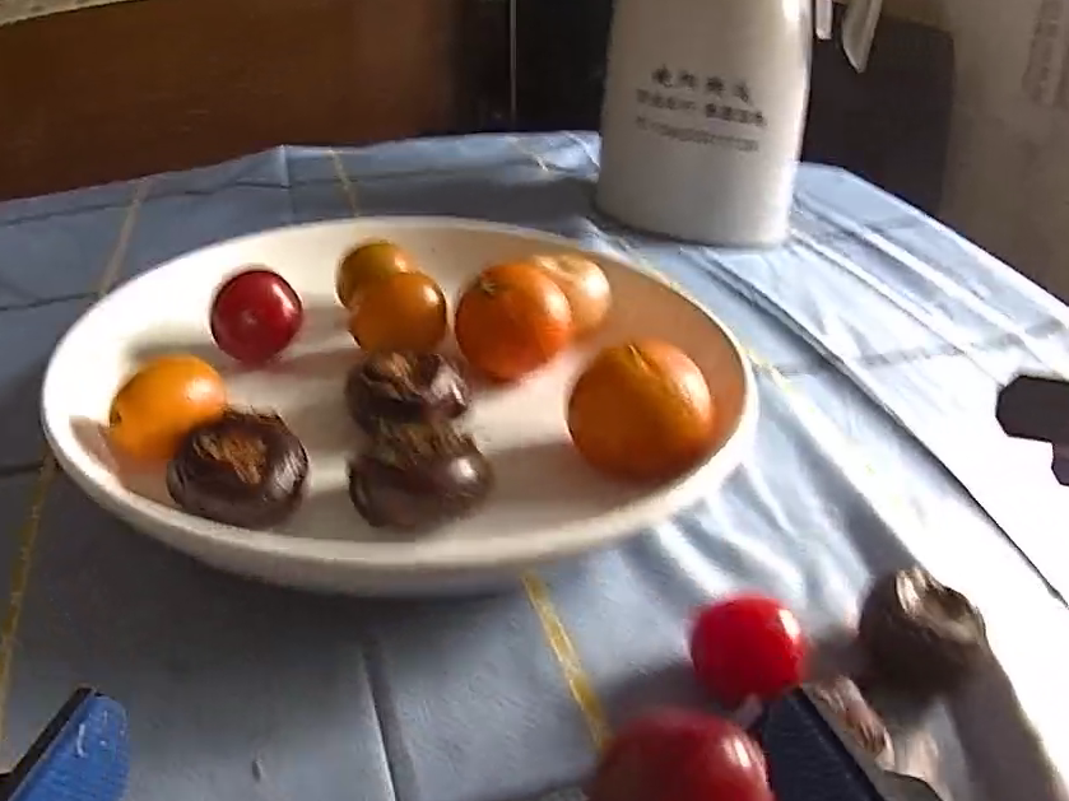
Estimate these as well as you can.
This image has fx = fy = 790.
Q: Moving the white jug which way, right or left, would make it less off-centre in the picture?
(A) right
(B) left
A: B
Q: If the photo is cropped starting at the lower edge, would the white jug be removed before the red tomato at (254, 316)?
(A) no
(B) yes
A: A
Q: If the red tomato at (254, 316) and the small orange fruit at (644, 419) traded places, would the red tomato at (254, 316) end up to the left or right of the small orange fruit at (644, 419)?
(A) left
(B) right
A: B
Q: Were this image turned on its side counterclockwise, would the small orange fruit at (644, 419) be shown below or above the red tomato at (254, 316)?
(A) below
(B) above
A: B
Q: Starting from the middle of the photo, should the arm slide left or right to avoid the white jug?
(A) left
(B) right
A: A
Q: To get the small orange fruit at (644, 419) sharp after focusing on the white jug, would the focus have to move closer in?
(A) yes
(B) no
A: A
